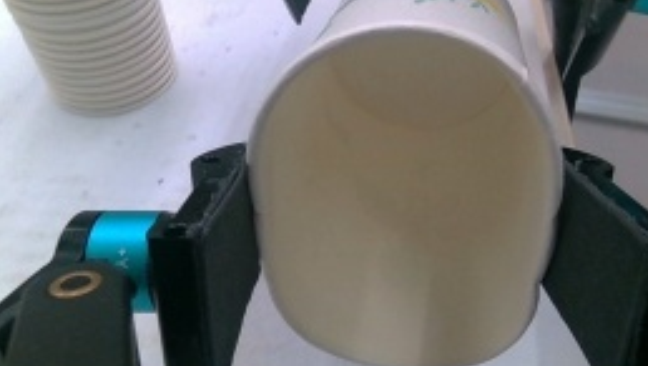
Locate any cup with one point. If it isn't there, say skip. (398,229)
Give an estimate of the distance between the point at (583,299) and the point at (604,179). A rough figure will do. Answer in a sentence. It's about 2 centimetres.
